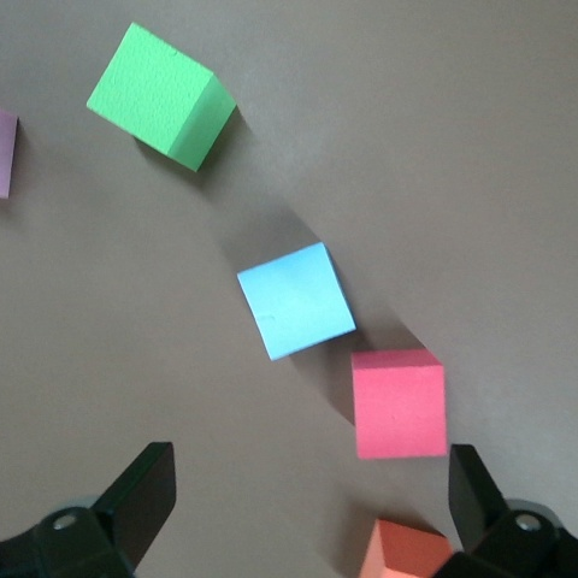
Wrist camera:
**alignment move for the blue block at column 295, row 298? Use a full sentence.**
In the wrist camera view, aligning the jaws with the blue block at column 295, row 298 takes a move of 1.9 centimetres left and 4.7 centimetres up.

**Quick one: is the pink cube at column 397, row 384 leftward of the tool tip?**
no

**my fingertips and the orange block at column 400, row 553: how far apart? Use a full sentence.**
Measured from the fingertips, the orange block at column 400, row 553 is 22.3 centimetres away.

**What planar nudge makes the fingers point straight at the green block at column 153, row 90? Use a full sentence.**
In its own frame, the gripper should go toward the green block at column 153, row 90 by 10.8 centimetres left and 17.8 centimetres up.

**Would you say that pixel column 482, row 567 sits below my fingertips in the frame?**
Yes.

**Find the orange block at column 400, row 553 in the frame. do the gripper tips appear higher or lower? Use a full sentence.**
In the frame, the gripper tips appear higher than the orange block at column 400, row 553.

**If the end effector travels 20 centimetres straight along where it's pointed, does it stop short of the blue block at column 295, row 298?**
no

